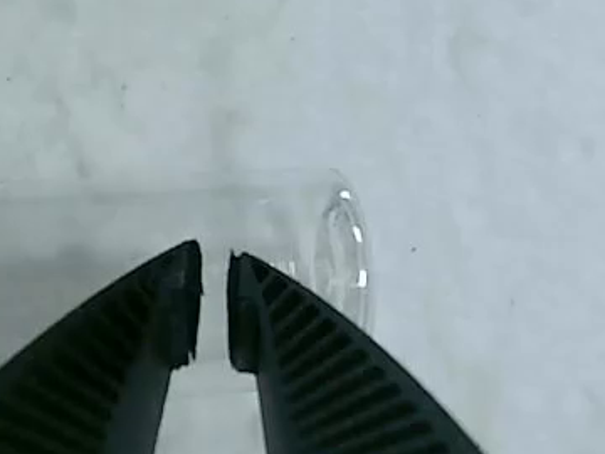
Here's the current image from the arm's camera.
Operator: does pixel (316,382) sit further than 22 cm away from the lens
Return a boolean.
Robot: False
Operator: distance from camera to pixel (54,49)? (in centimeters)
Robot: About 19.3 cm.
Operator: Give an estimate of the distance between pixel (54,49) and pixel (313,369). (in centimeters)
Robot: About 12.6 cm.
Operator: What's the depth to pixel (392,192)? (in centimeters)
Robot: About 20.1 cm.
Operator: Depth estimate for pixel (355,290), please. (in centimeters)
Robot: About 19.2 cm.
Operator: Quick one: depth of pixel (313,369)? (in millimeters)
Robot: About 110 mm.
